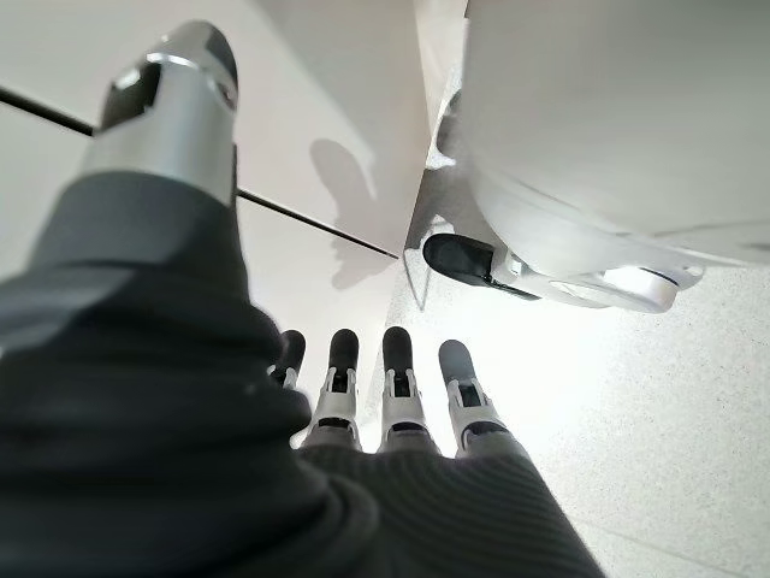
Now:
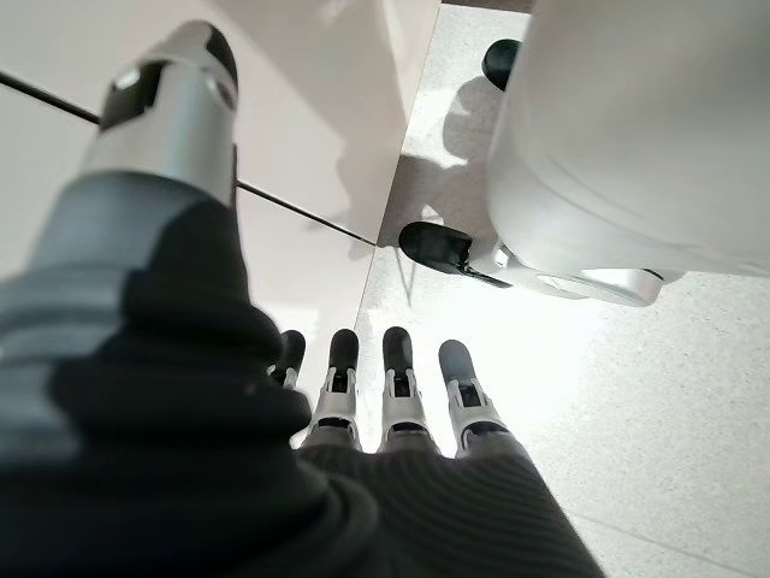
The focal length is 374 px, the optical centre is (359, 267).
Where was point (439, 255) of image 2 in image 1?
[464, 267]
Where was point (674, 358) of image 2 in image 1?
[709, 370]
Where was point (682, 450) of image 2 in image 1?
[720, 466]
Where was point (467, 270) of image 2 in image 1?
[493, 282]
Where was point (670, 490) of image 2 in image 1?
[708, 507]
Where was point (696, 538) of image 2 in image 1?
[734, 556]
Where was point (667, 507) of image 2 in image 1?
[704, 524]
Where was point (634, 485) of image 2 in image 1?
[670, 502]
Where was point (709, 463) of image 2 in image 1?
[747, 478]
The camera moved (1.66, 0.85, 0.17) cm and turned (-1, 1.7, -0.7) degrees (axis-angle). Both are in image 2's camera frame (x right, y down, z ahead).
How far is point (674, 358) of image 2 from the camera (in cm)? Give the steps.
Same point in image 1: (709, 370)
Lens distortion: too large to triangulate
Estimated depth: about 49.9 cm
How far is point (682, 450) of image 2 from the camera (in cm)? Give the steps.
Same point in image 1: (720, 466)
Lens distortion: too large to triangulate
Estimated depth: about 49.8 cm
